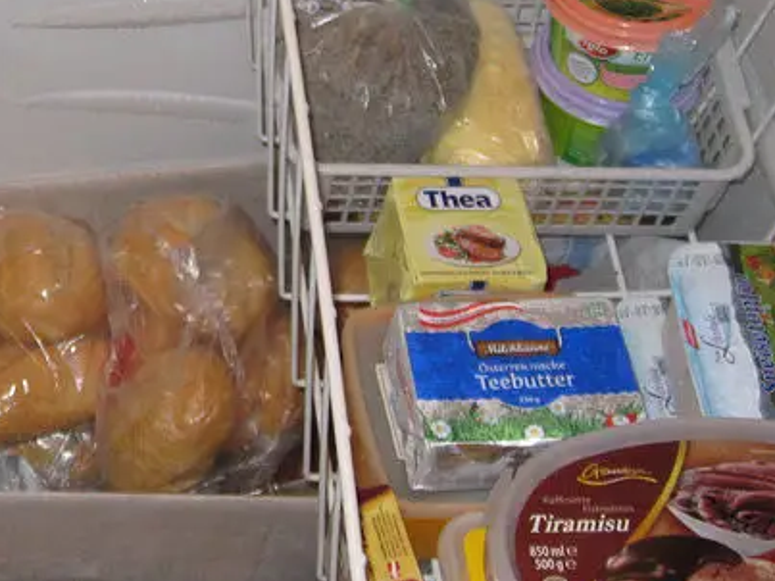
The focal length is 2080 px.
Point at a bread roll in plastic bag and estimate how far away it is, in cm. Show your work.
Location: (177, 341)
Edges: (154, 491), (200, 195)
Apparent size = √((200 − 154)² + (491 − 195)²) = 300 px
Actual size ≈ 17.8 cm
Depth = focal length × actual size / apparent size = 2080 × 17.8 / 300 = 123.4 cm
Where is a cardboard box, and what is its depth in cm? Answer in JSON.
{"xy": [116, 553], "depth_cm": 122.2}
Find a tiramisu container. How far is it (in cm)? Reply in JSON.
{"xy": [731, 547], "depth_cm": 87.0}
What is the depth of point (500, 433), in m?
0.931
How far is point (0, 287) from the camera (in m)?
1.256
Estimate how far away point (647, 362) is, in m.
0.978
